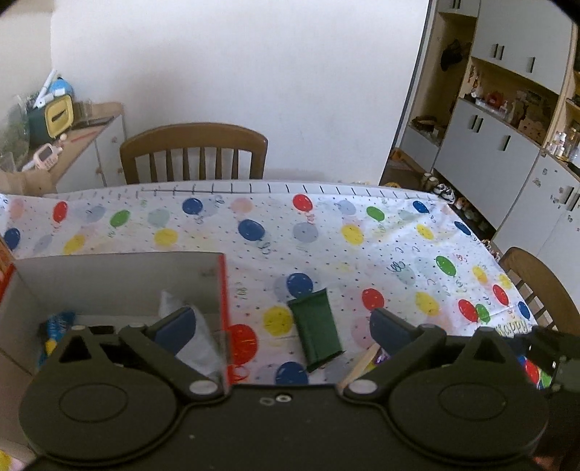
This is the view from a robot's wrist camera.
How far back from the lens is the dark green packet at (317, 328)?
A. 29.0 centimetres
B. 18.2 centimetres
A
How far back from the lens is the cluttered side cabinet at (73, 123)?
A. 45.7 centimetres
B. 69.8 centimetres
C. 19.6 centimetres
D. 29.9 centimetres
B
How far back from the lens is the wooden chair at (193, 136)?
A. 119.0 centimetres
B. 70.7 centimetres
B
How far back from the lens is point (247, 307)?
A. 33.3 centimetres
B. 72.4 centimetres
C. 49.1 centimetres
A
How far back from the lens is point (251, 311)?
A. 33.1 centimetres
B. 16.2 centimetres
A
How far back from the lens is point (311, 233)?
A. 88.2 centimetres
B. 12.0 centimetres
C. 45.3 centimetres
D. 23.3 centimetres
C
